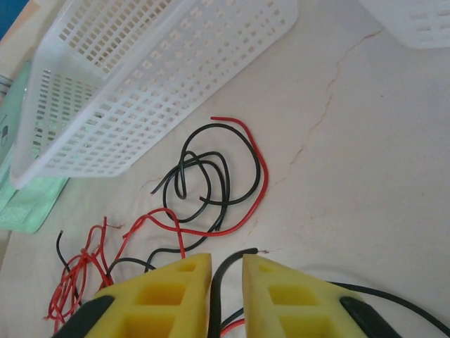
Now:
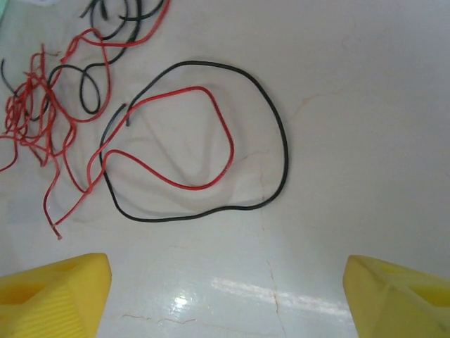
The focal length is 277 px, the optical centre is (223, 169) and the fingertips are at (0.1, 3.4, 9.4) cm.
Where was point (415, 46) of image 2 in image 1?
out of view
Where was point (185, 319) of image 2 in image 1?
out of view
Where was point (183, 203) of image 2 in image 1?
out of view
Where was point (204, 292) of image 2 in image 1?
out of view
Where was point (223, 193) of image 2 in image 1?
out of view
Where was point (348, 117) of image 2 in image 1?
out of view
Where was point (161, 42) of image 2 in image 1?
[258, 234]
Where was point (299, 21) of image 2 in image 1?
out of view
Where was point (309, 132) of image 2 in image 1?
out of view
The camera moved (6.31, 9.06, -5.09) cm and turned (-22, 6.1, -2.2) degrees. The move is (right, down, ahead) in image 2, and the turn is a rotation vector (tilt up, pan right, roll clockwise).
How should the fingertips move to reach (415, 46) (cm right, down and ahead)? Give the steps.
In image 1: out of view, so can't triangulate
Estimated depth ≈ 16.1 cm
Right of the camera = (x − centre x) × depth / focal length = (415 − 223) × 16.1 / 277 = 11.2 cm
Down from the camera = (y − centre y) × depth / focal length = (46 − 169) × 16.1 / 277 = -7.1 cm
From the fingertips = (right, down, depth) − fingertips = (11.2, -7.1, 16.1) − (0.1, 3.4, 9.4) = (11.1, -10.5, 6.7) cm
Between the fingers? no
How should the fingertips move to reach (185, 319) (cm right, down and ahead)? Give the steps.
In image 1: out of view, so can't triangulate
Estimated depth ≈ 24.0 cm
Right of the camera = (x − centre x) × depth / focal length = (185 − 223) × 24.0 / 277 = -3.3 cm
Down from the camera = (y − centre y) × depth / focal length = (319 − 169) × 24.0 / 277 = 13.0 cm
From the fingertips = (right, down, depth) − fingertips = (-3.3, 13.0, 24.0) − (0.1, 3.4, 9.4) = (-3.4, 9.6, 14.6) cm
Between the fingers? no
